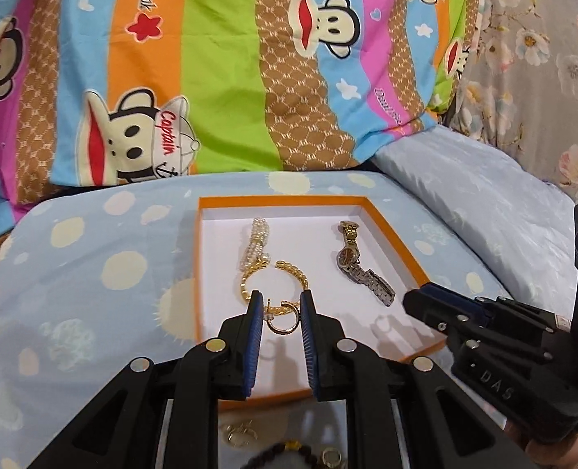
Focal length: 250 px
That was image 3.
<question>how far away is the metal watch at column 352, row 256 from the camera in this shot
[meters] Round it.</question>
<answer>0.25 metres</answer>
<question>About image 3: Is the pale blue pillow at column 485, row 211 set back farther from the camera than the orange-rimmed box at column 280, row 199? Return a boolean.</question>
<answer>true</answer>
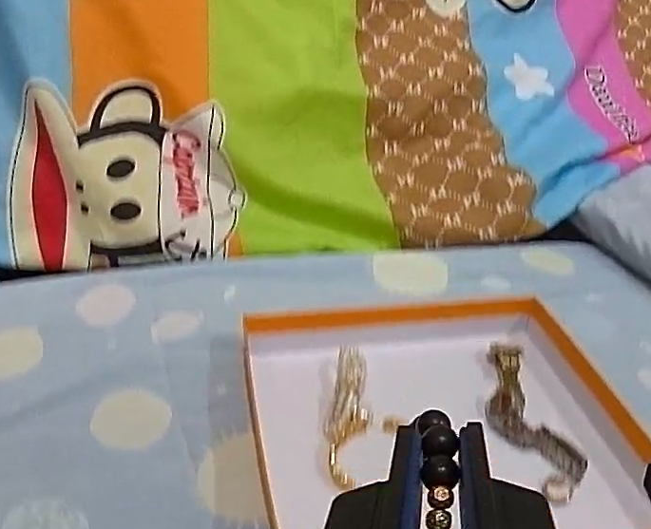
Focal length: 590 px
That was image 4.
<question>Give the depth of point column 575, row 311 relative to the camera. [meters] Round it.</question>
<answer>0.44 metres</answer>
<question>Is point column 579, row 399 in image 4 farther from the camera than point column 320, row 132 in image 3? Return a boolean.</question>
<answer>false</answer>
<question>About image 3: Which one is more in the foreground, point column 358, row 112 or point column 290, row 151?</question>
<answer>point column 290, row 151</answer>
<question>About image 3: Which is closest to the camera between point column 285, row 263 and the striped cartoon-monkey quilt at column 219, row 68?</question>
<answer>point column 285, row 263</answer>
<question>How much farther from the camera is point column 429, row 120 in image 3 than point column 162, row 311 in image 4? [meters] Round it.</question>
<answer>0.27 metres</answer>
